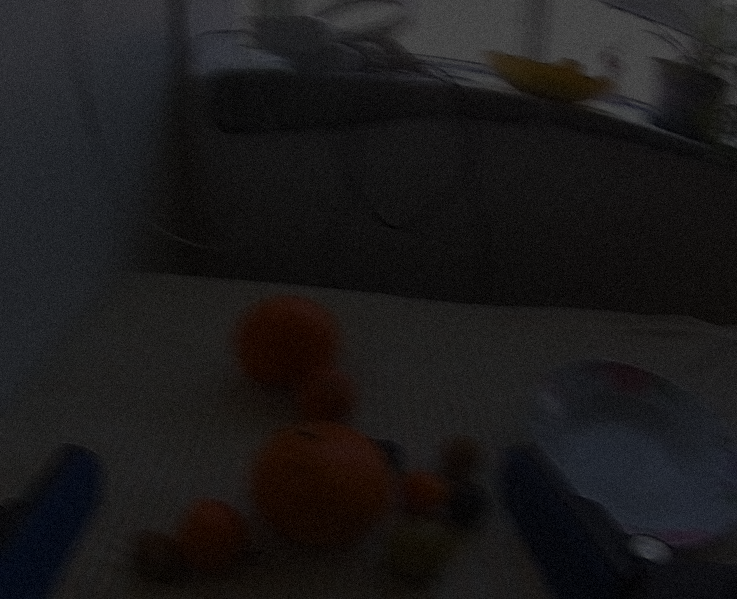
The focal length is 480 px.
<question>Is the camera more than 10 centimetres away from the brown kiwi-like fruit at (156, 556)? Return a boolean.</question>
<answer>true</answer>
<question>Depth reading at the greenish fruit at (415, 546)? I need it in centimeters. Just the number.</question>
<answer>21.6</answer>
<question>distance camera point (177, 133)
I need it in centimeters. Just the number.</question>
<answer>57.0</answer>
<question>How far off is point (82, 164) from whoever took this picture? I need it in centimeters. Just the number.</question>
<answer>36.3</answer>
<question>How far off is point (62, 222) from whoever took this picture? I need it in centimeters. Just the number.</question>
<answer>34.4</answer>
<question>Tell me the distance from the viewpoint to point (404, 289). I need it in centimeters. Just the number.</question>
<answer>68.1</answer>
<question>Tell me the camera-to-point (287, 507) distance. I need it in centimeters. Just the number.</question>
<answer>22.0</answer>
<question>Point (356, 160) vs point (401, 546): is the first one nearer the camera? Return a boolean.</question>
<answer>false</answer>
